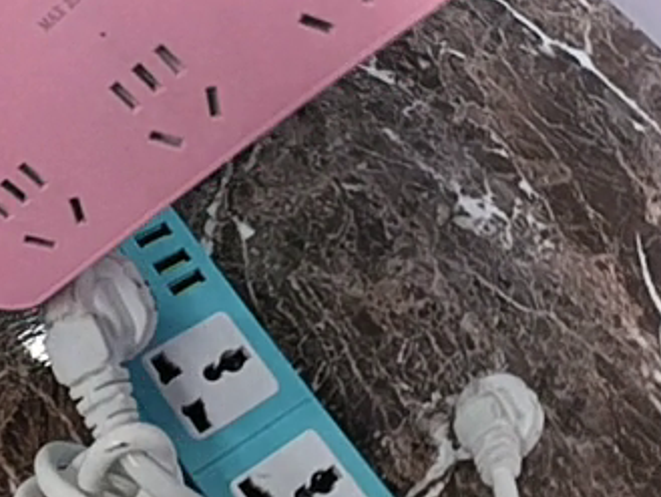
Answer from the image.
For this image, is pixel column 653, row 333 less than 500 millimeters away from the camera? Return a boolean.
True
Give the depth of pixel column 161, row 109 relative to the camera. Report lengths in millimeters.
About 140 millimeters
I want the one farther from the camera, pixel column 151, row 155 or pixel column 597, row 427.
Pixel column 597, row 427
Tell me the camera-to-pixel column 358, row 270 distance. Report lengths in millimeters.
About 287 millimeters
